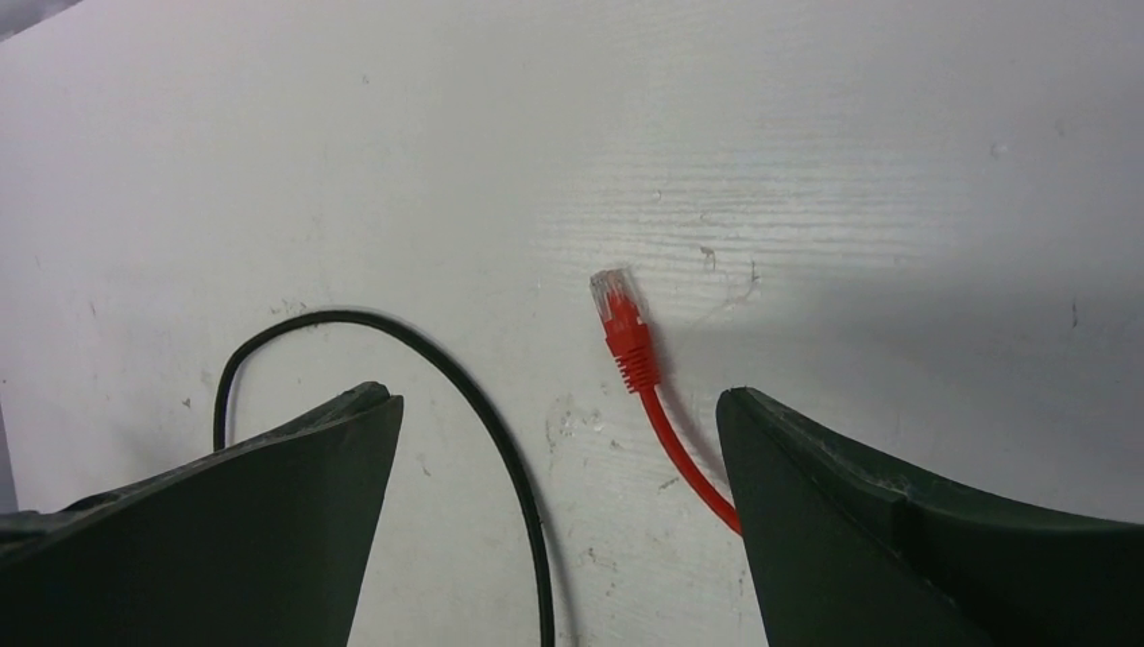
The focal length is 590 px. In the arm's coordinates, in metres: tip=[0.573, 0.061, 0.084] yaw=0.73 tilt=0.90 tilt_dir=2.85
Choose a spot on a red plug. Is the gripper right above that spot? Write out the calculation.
Red plug: at (617, 302)
Going straight down, the gripper lands at: (657, 354)
Offset right in the image ≈ -0.014 m
Offset up in the image ≈ 0.018 m
Image right, in the arm's axes = (cos(yaw), sin(yaw)) = (cos(0.73), sin(0.73)) = (0.745, 0.667)
Image up, in the arm's axes = (-sin(yaw), cos(yaw)) = (-0.667, 0.745)
Move = offset right · image right + offset up · image up = -0.014 · (0.745, 0.667) + 0.018 · (-0.667, 0.745) = (-0.022, 0.004) m
New position = tip + move = (0.573, 0.061) + (-0.022, 0.004) = (0.551, 0.065) m
Length of the move = √((-0.022)² + 0.004²) = 0.022 m
Lined up (within 0.02 m)? 0.022 ≥ 0.02, so no
